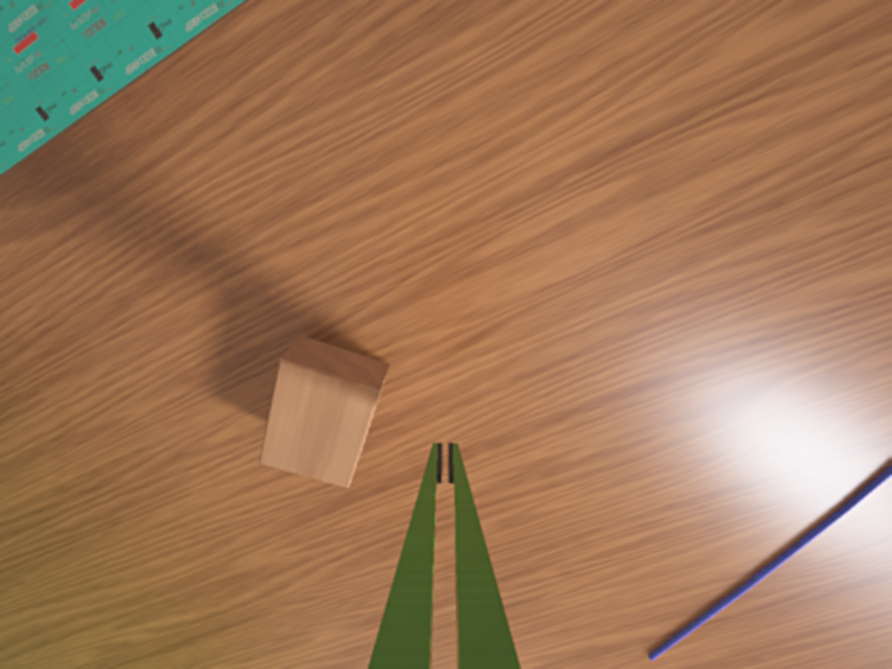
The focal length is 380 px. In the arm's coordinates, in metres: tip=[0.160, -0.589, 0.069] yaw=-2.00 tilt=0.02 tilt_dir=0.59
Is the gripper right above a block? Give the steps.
Block: pixel (321, 411)
Where the gripper would land: (447, 397)
Gap right in the image ≈ -0.052 m
Gap up in the image ≈ 0.008 m, ignoring height (the point only appears below the landing spot because of the viewpoint)
Image right, in the arm's axes = (cos(yaw), sin(yaw)) = (cos(-2.00), sin(-2.00)) = (-0.416, -0.909)
Image up, in the arm's axes = (-sin(yaw), cos(yaw)) = (0.909, -0.416)
Move = gap right * image right + gap up * image up = -0.052 * (-0.416, -0.909) + 0.008 * (0.909, -0.416) = (0.029, 0.044) m
Goal = tip + move = (0.160, -0.589) + (0.029, 0.044) = (0.189, -0.545) m
Distance to move = sqrt(0.029^2 + 0.044^2) = 0.053 m
Lined up (within 0.02 m)? 0.053 >= 0.02, so no
